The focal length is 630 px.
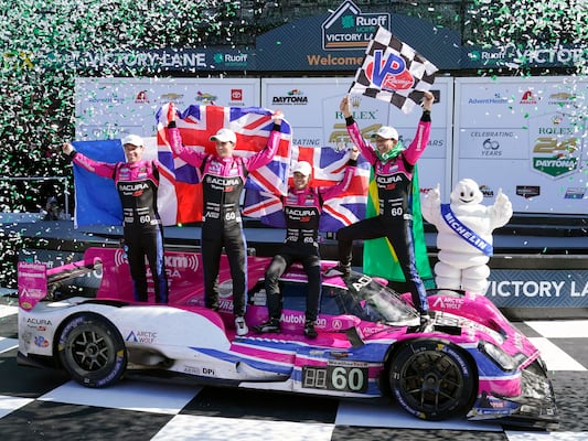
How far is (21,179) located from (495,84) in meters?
9.55

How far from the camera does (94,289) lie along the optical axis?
7557 millimetres

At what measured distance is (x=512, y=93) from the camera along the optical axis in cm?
1156

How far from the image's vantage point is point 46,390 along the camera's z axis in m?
4.42

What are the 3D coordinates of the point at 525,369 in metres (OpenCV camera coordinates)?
(1.59, 1.03, 4.28)

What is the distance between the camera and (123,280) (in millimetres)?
5232

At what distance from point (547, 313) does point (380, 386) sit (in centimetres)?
360

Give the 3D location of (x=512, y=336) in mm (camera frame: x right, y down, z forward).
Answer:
(1559, 831, 4443)

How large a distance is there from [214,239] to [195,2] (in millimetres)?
9689

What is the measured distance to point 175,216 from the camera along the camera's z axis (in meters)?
5.41

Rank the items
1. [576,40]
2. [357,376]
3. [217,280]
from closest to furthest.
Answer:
[357,376] < [217,280] < [576,40]

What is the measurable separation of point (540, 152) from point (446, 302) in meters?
7.46

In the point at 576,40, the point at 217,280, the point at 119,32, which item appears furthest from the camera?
the point at 119,32

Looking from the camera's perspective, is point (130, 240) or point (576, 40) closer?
point (130, 240)

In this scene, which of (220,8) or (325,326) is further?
(220,8)

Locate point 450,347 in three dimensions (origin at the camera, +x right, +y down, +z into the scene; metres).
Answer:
(0.96, 0.78, 3.84)

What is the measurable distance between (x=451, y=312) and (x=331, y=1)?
10758mm

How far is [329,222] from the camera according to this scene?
213 inches

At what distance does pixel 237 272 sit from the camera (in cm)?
464

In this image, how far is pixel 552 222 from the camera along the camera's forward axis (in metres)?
11.3

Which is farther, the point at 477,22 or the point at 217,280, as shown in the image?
the point at 477,22

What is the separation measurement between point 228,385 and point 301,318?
26.6 inches

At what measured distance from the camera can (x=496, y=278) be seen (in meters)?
6.76
